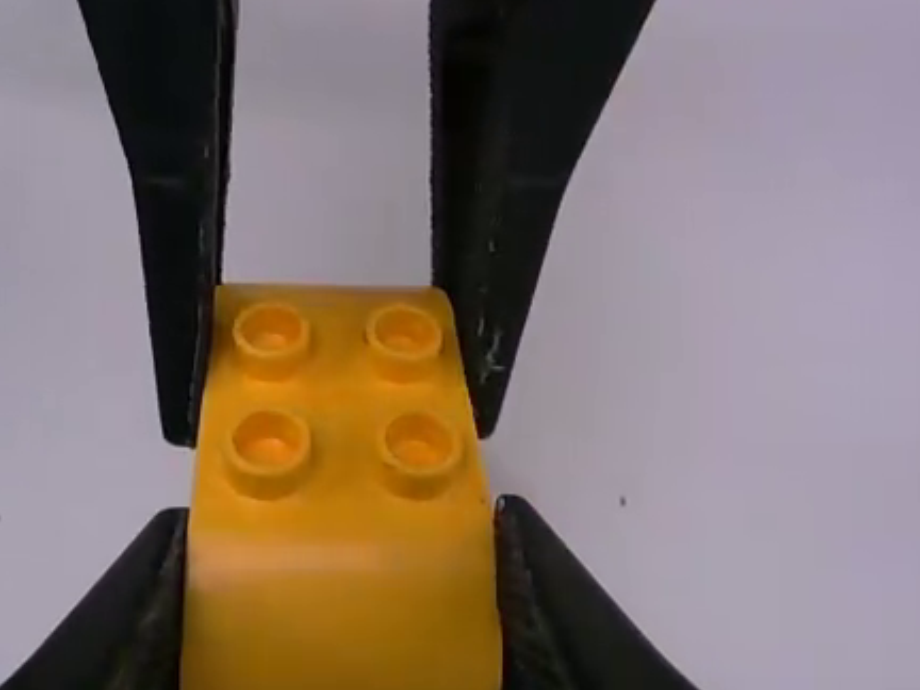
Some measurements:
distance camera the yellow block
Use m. 0.085 metres.
